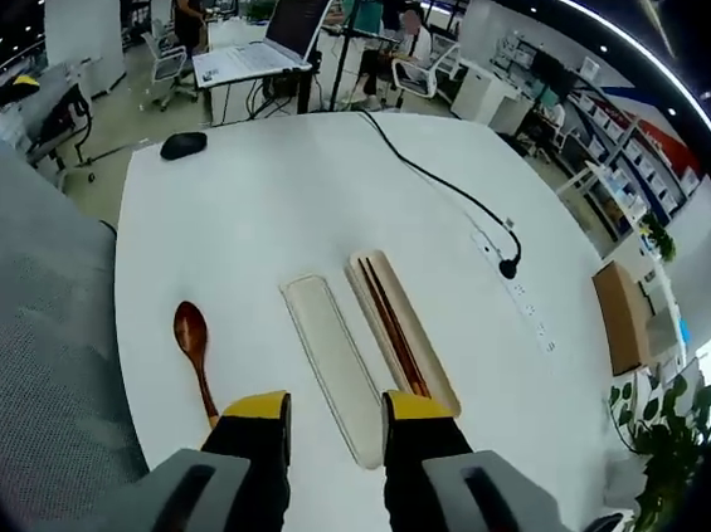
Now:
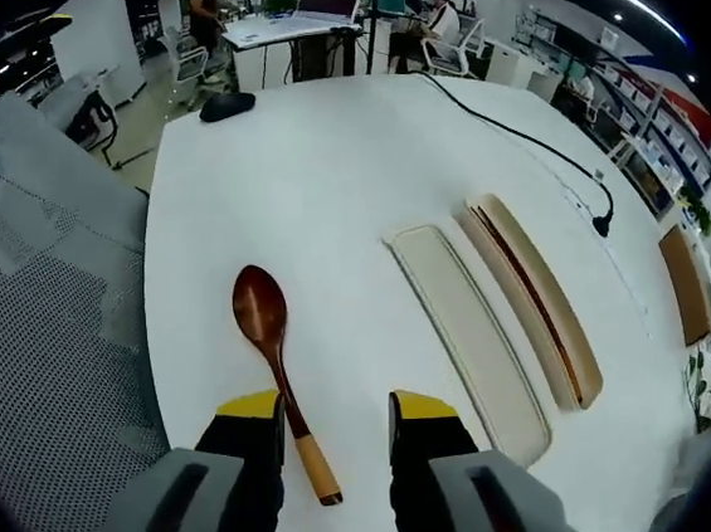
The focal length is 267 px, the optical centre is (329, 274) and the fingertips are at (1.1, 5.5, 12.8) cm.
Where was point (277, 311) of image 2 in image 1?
[201, 333]
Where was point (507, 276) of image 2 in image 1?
[374, 319]
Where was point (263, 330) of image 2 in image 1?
[191, 344]
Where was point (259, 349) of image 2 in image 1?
[189, 357]
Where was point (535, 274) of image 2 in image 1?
[404, 318]
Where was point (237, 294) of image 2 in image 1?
[176, 321]
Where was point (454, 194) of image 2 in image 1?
[348, 247]
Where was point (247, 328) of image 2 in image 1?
[181, 343]
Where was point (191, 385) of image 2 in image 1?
[146, 381]
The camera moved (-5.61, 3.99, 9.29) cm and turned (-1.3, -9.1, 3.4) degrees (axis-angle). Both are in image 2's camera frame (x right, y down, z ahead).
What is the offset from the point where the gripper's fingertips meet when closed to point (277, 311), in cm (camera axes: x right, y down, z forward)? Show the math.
Same point in image 1: (201, 333)
Lens distortion: too large to triangulate
Estimated depth ≈ 19.0 cm
Right of the camera = (x - centre x) * depth / focal length = (277 - 329) * 19.0 / 267 = -3.7 cm
Down from the camera = (y - centre y) * depth / focal length = (311 - 274) * 19.0 / 267 = 2.6 cm
Offset = (right, down, depth) - fingertips = (-3.7, 2.6, 19.0) - (1.1, 5.5, 12.8) = (-4.8, -2.9, 6.2) cm
Between the fingers? no
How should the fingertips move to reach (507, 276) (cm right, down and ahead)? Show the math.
Same point in image 1: (374, 319)
Lens distortion: too large to triangulate
Estimated depth ≈ 19.9 cm
Right of the camera ≈ 15.8 cm
Down from the camera ≈ 0.1 cm
Offset = (right, down, depth) - fingertips = (15.8, 0.1, 19.9) - (1.1, 5.5, 12.8) = (14.7, -5.4, 7.1) cm
Between the fingers? no
